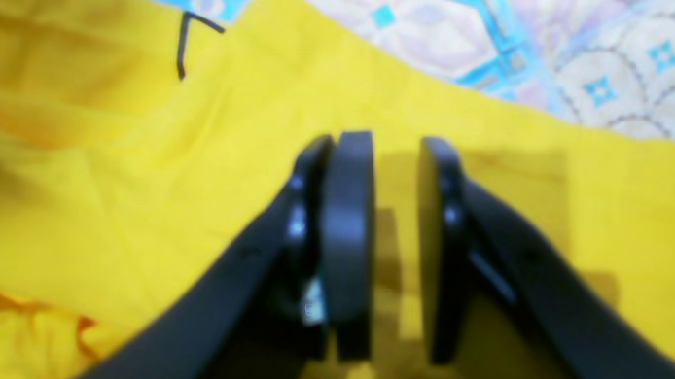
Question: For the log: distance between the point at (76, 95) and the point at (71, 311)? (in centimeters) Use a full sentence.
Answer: The Euclidean distance from the point at (76, 95) to the point at (71, 311) measures 6.5 centimeters.

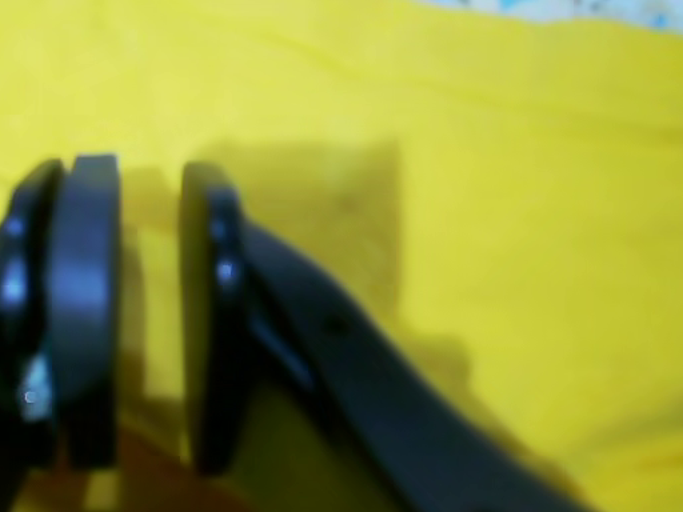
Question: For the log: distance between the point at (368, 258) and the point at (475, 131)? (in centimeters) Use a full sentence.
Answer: The Euclidean distance from the point at (368, 258) to the point at (475, 131) measures 4.0 centimeters.

